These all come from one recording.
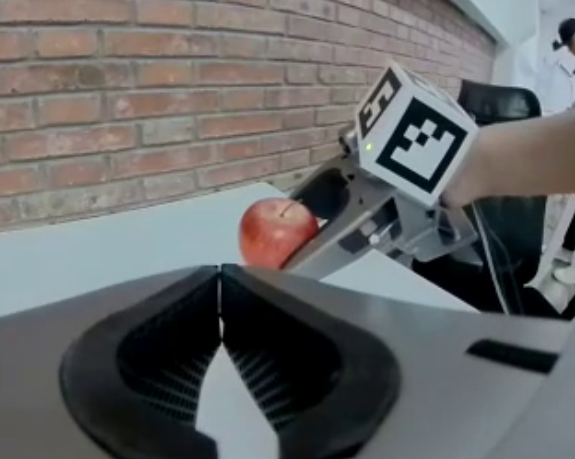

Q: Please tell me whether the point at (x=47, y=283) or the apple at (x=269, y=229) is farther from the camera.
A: The point at (x=47, y=283).
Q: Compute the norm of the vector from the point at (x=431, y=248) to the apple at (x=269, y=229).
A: 14.0 cm.
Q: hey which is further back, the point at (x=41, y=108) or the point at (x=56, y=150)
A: The point at (x=56, y=150).
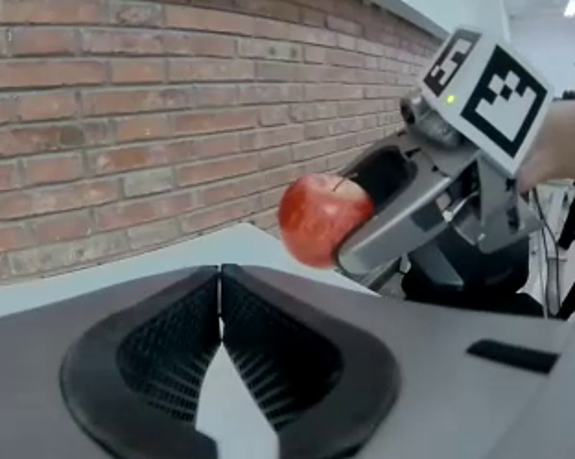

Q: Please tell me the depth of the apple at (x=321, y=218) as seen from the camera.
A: 20.6 cm.
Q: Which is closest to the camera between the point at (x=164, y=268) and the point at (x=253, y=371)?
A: The point at (x=253, y=371).
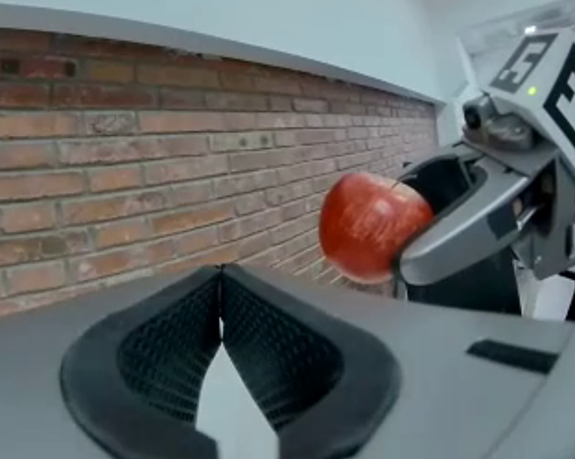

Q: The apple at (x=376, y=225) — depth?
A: 17.2 cm.
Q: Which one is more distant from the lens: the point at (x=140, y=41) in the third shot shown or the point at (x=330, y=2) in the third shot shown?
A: The point at (x=330, y=2) in the third shot shown.
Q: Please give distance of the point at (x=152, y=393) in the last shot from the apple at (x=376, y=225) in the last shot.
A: 14.0 cm.
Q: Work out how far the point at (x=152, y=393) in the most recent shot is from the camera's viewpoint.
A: 8.0 cm.
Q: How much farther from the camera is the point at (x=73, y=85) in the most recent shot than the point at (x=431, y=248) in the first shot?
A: 14.0 cm.
